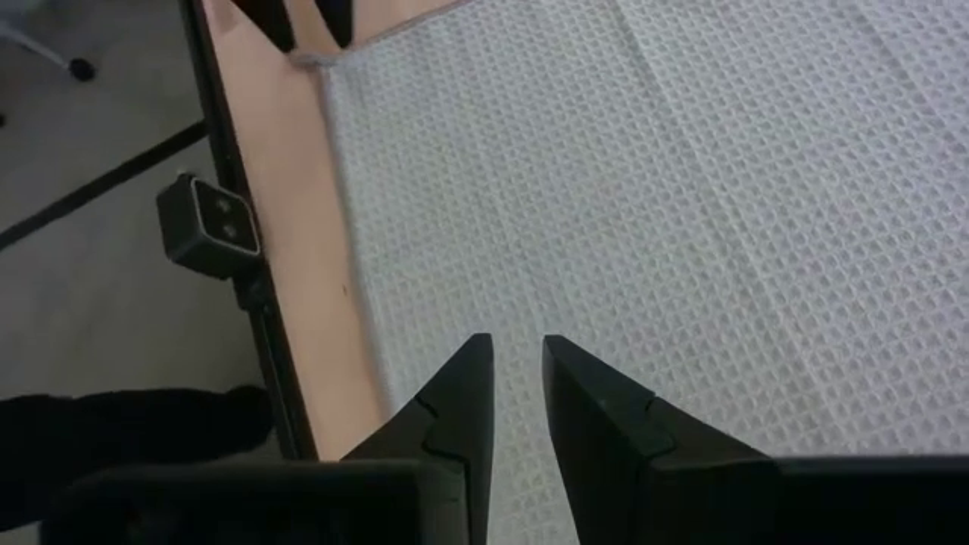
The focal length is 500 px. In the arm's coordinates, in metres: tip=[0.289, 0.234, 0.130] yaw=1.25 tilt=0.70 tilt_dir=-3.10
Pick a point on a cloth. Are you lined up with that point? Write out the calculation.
Cloth: at (654, 176)
Spot straight below the gripper: (587, 387)
Offset right in the image ≈ 0.041 m
Offset up in the image ≈ 0.107 m
Image right, in the arm's axes = (cos(yaw), sin(yaw)) = (cos(1.25), sin(1.25)) = (0.315, 0.949)
Image up, in the arm's axes = (-sin(yaw), cos(yaw)) = (-0.949, 0.315)
Move = offset right * image right + offset up * image up = 0.041 * (0.315, 0.949) + 0.107 * (-0.949, 0.315) = (-0.089, 0.073) m
New position = tip + move = (0.289, 0.234) + (-0.089, 0.073) = (0.200, 0.307) m
Distance to move = sqrt((-0.089)^2 + 0.073^2) = 0.115 m
Lined up (within 0.02 m)? 0.115 >= 0.02, so no
